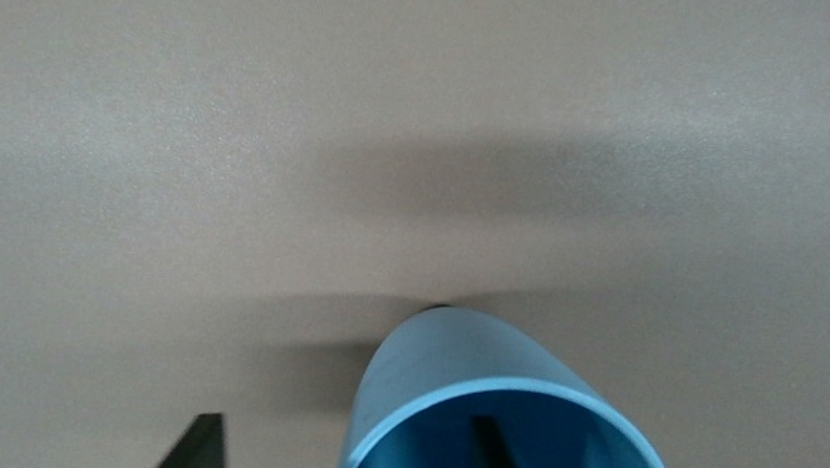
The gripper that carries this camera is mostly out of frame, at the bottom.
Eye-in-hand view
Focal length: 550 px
The distance separating the blue cup at (459, 386) from the fingertips is 2.7 inches.
